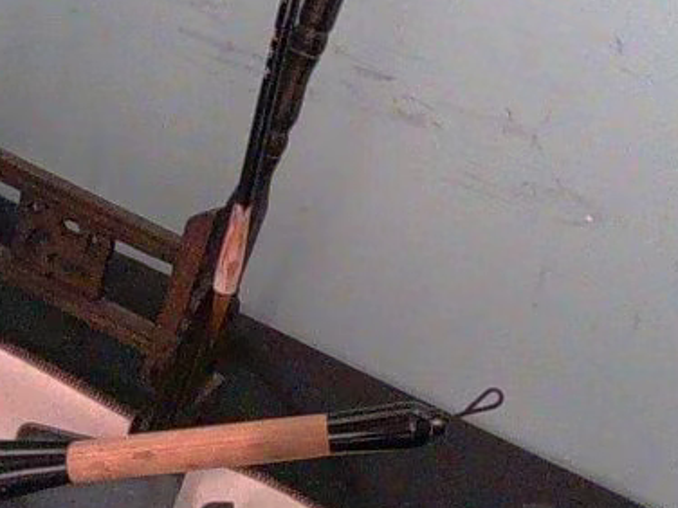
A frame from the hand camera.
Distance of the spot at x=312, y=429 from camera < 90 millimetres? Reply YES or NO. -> NO
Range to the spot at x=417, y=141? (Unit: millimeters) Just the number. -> 426
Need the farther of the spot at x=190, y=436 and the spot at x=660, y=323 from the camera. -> spot at x=660, y=323
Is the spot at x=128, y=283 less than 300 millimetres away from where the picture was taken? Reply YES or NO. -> NO
